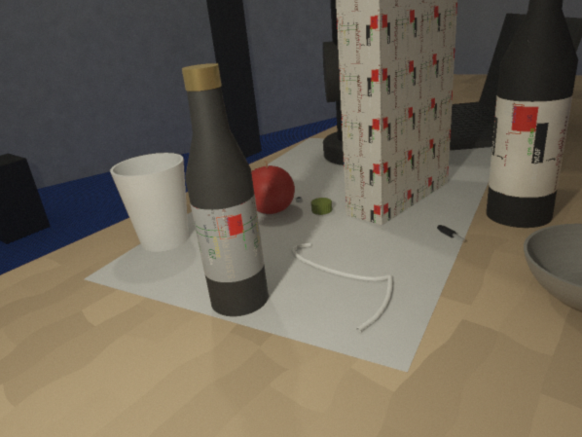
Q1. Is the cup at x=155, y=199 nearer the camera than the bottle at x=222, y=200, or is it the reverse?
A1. The bottle

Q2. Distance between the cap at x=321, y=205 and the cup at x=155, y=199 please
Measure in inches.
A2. About 8.8 inches

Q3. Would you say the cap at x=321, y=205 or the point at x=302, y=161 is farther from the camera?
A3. The point at x=302, y=161

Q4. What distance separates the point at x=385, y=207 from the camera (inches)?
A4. About 23.5 inches

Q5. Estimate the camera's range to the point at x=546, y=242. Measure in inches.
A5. About 18.3 inches

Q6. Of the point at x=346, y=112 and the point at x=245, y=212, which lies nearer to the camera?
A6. The point at x=245, y=212

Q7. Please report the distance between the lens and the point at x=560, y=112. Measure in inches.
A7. About 19.8 inches

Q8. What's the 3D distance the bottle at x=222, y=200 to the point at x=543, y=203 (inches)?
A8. About 15.1 inches

